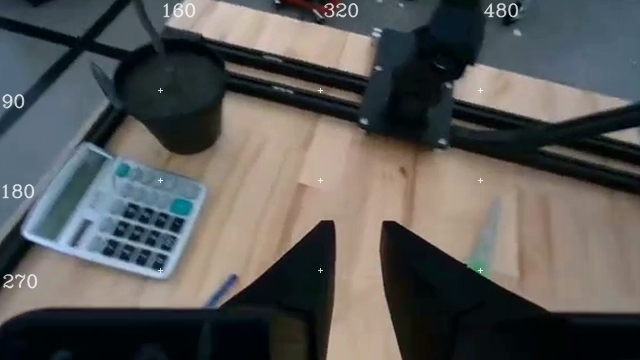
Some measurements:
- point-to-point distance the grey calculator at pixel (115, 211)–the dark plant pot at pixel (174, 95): 14.0 centimetres
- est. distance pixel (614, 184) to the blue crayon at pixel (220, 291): 53.1 centimetres
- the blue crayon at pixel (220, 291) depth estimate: 38.5 centimetres
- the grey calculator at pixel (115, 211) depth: 39.9 centimetres
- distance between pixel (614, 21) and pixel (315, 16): 183.3 centimetres
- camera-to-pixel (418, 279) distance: 7.5 centimetres
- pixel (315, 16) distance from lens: 192.3 centimetres
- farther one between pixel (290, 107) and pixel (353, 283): pixel (290, 107)
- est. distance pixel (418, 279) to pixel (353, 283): 34.0 centimetres
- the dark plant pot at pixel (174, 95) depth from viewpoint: 40.3 centimetres
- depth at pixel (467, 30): 36.4 centimetres
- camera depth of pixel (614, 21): 215.2 centimetres
